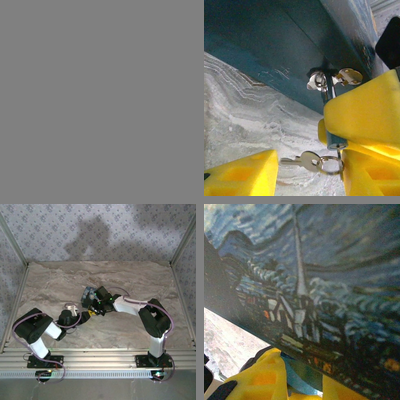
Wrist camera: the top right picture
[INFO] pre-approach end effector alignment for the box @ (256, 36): left by 2.7 cm; up by 6.5 cm
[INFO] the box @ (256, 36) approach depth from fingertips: 1.6 cm
